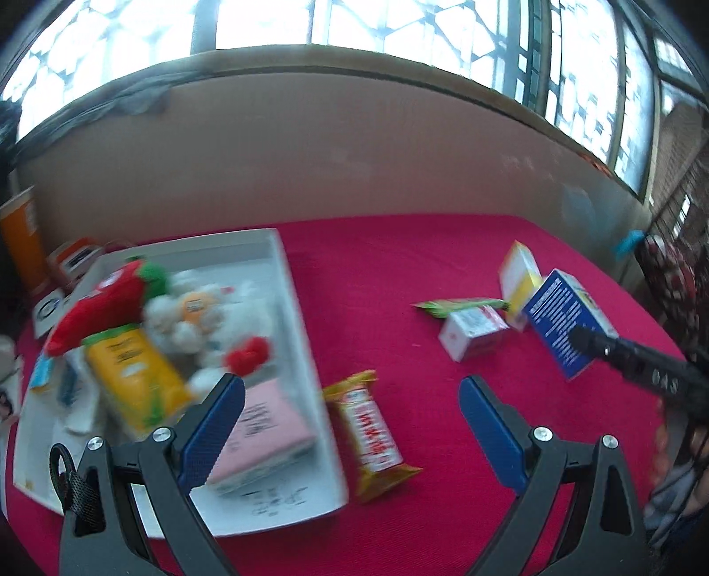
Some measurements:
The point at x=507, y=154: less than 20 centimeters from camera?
nope
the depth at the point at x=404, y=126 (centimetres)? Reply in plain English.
It's 39.1 centimeters away.
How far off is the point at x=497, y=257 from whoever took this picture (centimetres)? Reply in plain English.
About 39.4 centimeters from the camera.
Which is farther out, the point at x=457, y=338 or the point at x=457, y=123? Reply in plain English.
The more distant is the point at x=457, y=123.
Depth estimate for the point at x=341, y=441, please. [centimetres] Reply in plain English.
The depth is 16.2 centimeters.
